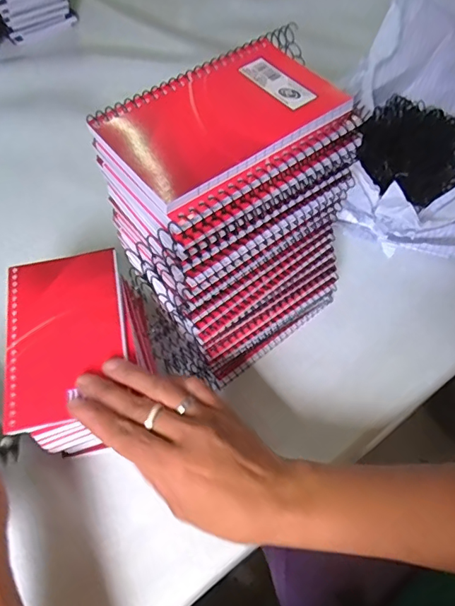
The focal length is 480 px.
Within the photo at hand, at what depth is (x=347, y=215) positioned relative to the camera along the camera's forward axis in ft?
1.506

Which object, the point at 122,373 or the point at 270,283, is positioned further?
the point at 270,283

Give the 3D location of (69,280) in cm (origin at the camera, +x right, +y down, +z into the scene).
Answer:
(-11.8, -1.7, 36.0)

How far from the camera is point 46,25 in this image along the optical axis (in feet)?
2.173

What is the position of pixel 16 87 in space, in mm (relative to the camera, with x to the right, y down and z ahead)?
(-267, -274, 611)

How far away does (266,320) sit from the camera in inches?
14.89

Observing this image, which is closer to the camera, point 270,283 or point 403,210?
point 270,283

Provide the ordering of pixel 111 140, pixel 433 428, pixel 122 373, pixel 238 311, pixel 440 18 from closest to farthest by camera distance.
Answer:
pixel 111 140, pixel 122 373, pixel 238 311, pixel 440 18, pixel 433 428

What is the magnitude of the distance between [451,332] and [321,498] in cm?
22.9

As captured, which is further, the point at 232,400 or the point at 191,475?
the point at 232,400

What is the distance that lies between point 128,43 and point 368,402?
56.2 cm

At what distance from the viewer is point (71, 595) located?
0.336 metres

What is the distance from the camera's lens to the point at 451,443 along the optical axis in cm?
120.8

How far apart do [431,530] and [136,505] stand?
0.202 meters

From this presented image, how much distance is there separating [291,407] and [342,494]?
0.108m

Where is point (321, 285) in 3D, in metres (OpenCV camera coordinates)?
(0.077, -0.014, 0.397)

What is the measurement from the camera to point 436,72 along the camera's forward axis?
0.516 metres

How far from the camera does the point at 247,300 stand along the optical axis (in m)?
0.372

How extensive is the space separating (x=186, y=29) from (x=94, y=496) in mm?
599

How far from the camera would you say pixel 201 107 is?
0.274m

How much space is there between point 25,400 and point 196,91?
0.222 m

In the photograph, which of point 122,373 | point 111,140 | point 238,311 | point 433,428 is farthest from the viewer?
point 433,428

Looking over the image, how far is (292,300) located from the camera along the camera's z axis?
1.266 feet
